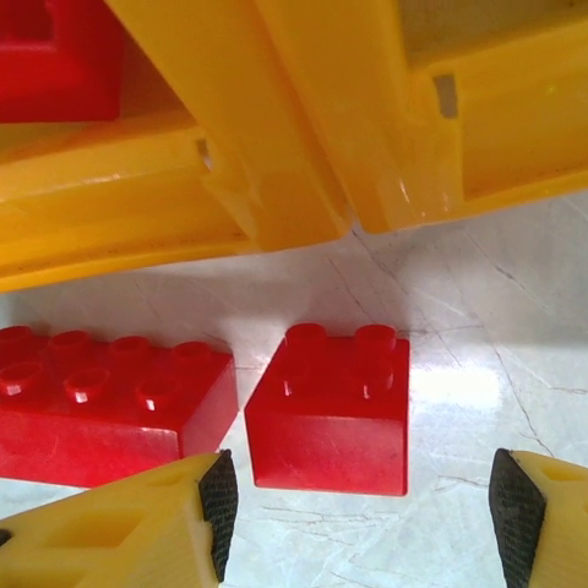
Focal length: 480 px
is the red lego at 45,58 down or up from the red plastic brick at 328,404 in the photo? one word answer up
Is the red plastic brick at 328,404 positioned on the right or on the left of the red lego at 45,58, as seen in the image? right
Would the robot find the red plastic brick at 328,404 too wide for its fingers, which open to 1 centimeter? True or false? true
